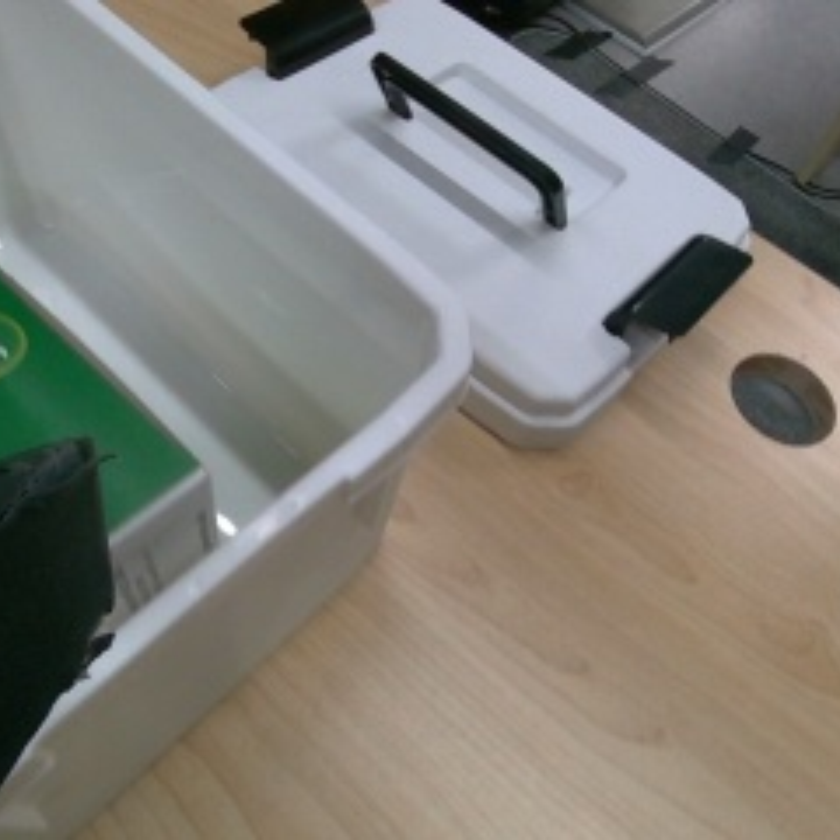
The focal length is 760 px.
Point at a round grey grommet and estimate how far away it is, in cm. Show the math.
Pixel: (782, 400)
Opposite edges: (745, 362), (822, 438)
Size in pixels = sqrt((822 - 745)^2 + (438 - 362)^2) = 108 px
Actual size ≈ 4.8 cm
Depth = focal length * actual size / size in pixels = 760 * 4.8 / 108 = 33.8 cm
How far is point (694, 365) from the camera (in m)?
0.347
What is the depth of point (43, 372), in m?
0.137
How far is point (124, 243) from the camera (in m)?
0.295
